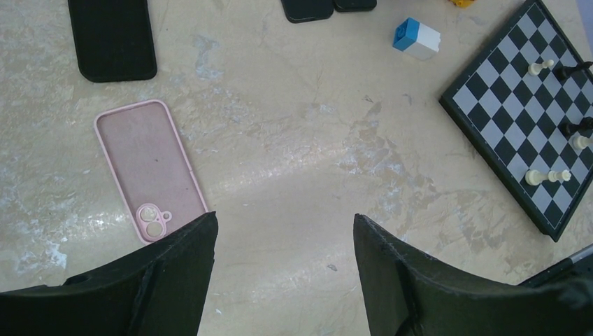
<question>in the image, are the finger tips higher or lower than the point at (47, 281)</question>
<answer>higher</answer>
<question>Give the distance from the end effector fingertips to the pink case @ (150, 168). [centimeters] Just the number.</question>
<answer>24.6</answer>
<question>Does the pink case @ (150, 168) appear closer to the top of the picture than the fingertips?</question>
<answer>yes</answer>
